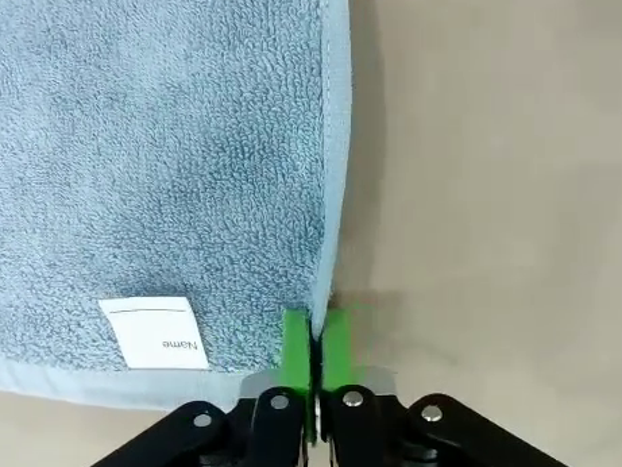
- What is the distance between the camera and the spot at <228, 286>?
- 155 mm
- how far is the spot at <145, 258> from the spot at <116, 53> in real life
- 65 mm
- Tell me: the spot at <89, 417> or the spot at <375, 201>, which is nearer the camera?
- The spot at <375, 201>
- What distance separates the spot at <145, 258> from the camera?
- 153 mm
